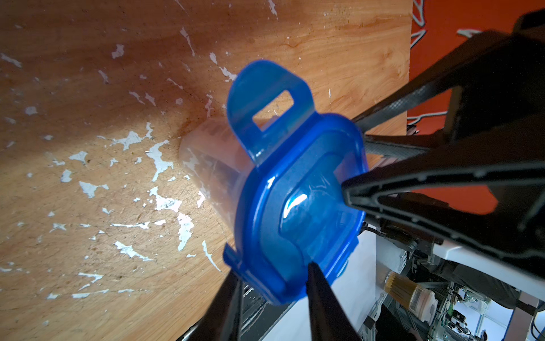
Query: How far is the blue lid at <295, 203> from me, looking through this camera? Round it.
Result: 0.09 meters.
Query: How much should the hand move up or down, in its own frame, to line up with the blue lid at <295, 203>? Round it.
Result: 0.03 meters up.
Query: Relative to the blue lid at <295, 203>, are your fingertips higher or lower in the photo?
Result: Lower.
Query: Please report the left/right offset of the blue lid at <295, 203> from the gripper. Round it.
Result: 0.01 meters right.
